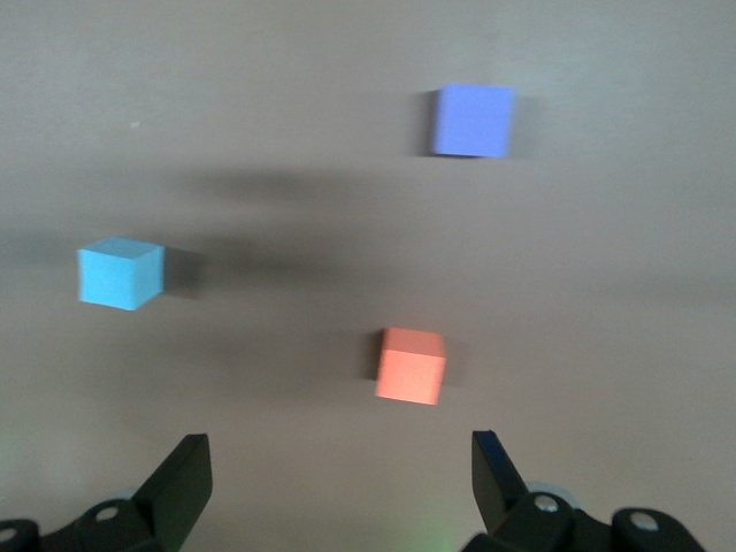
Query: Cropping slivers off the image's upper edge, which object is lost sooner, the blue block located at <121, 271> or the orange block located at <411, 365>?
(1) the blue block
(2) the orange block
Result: 1
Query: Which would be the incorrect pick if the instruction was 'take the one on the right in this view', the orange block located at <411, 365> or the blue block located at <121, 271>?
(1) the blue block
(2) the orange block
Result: 1
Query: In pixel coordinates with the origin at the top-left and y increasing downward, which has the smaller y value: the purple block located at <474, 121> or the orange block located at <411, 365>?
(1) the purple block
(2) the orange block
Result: 1
